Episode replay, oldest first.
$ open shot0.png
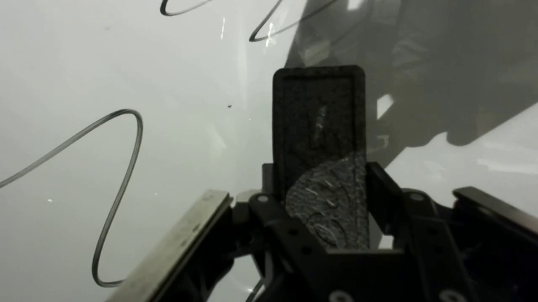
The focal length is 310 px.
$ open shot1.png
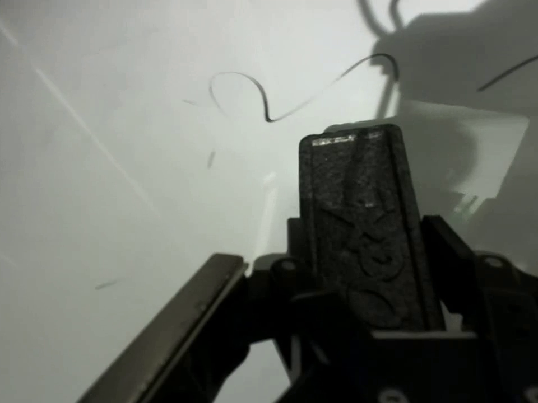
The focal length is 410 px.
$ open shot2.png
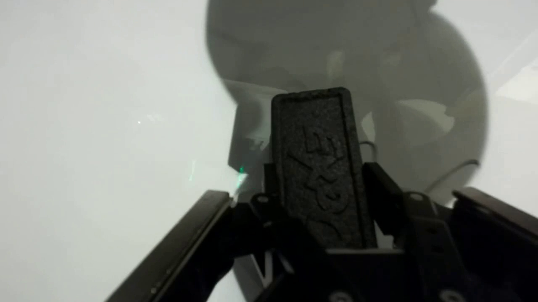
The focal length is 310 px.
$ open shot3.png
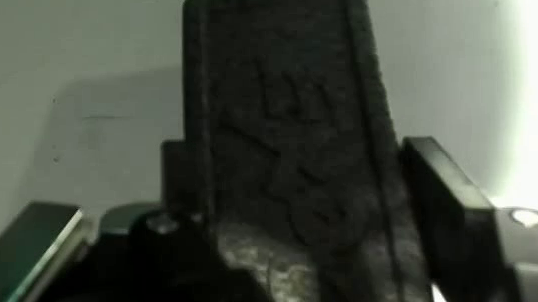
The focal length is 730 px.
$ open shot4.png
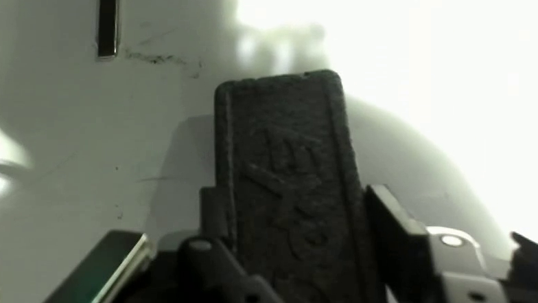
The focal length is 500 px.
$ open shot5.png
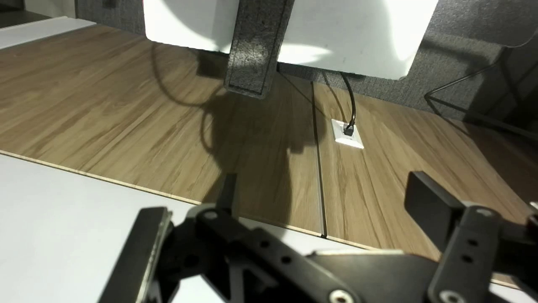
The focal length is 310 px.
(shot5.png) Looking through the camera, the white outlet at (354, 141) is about 87.3 centimeters away.
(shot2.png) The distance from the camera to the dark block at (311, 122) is 17.5 centimeters.
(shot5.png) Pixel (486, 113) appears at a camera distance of 127.8 centimeters.
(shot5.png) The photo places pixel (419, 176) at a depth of 14.9 centimeters.
